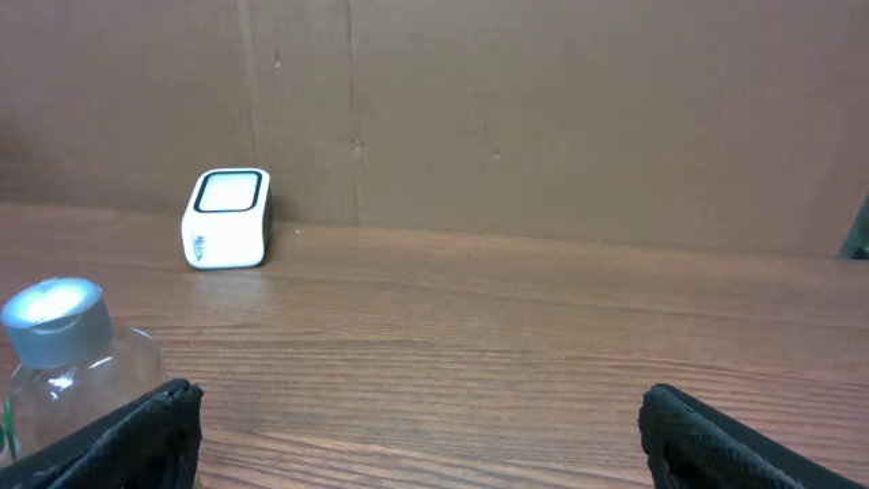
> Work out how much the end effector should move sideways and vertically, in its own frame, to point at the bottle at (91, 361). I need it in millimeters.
left by 139 mm; down by 47 mm
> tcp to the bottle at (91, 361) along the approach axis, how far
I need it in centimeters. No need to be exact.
7 cm
